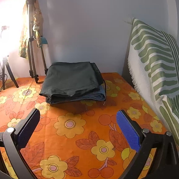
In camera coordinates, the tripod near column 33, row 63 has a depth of 47.2 cm.
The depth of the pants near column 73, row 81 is 40.5 cm.
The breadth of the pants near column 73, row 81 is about 26.0 cm.
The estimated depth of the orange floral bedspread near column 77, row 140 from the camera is 24.9 cm.
